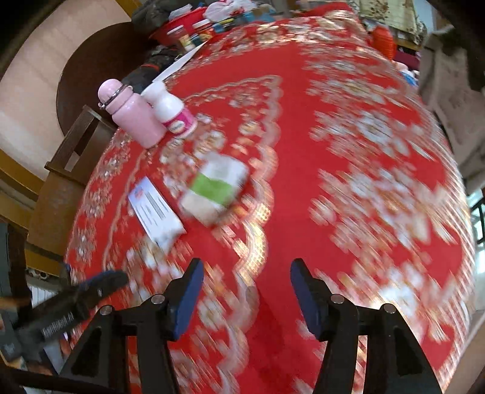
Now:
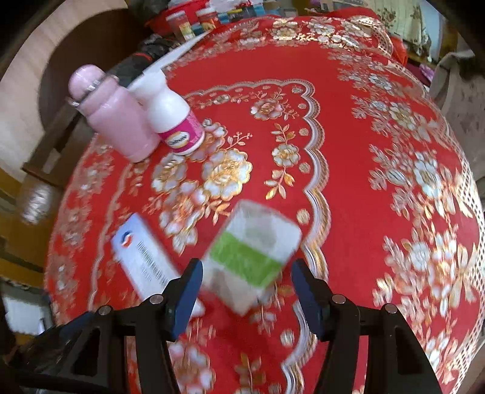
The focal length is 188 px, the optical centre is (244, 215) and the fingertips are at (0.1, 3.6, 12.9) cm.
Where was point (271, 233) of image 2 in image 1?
[228, 169]
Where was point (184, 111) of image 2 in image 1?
[180, 106]
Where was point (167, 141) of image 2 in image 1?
[169, 128]
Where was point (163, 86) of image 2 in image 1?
[164, 90]
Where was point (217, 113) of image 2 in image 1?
[207, 108]
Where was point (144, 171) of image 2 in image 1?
[154, 153]
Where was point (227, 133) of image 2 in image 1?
[212, 120]
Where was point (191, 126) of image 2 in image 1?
[186, 117]
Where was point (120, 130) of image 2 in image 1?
[136, 123]
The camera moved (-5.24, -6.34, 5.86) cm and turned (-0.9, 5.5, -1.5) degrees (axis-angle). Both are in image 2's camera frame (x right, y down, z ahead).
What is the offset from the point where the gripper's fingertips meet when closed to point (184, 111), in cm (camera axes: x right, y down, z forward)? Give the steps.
Match in image 1: (180, 106)
Lens distortion: too large to triangulate
Estimated depth: about 17.4 cm
Right of the camera: about -6.5 cm
Down from the camera: about -11.4 cm
From the fingertips = (right, down, depth) - fingertips = (-6.5, -11.4, 17.4) - (0.1, 3.6, 12.9) = (-6.6, -15.0, 4.5) cm
Would the fingertips close on that exact spot? no
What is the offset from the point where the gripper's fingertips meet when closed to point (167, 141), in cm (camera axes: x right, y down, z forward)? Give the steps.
Match in image 1: (169, 128)
Lens distortion: too large to triangulate
Estimated depth: about 18.9 cm
Right of the camera: about -8.7 cm
Down from the camera: about -8.5 cm
From the fingertips = (right, down, depth) - fingertips = (-8.7, -8.5, 18.9) - (0.1, 3.6, 12.9) = (-8.8, -12.1, 6.0) cm
Would the fingertips close on that exact spot? no
